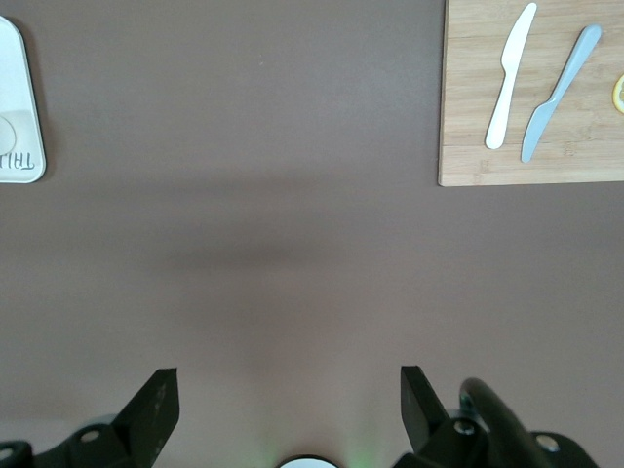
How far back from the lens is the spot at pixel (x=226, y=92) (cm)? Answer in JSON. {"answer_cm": 51.0}
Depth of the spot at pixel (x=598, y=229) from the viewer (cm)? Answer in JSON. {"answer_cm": 53.7}
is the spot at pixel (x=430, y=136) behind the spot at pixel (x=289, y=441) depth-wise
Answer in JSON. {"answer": false}
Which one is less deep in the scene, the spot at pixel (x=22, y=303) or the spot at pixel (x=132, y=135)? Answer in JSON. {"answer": "spot at pixel (x=132, y=135)"}
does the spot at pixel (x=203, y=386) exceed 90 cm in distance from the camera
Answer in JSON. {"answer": false}
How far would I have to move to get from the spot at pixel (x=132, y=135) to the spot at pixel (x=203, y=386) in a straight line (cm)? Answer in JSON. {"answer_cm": 41.9}
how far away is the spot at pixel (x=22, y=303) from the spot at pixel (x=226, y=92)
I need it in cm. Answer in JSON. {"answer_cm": 48.1}
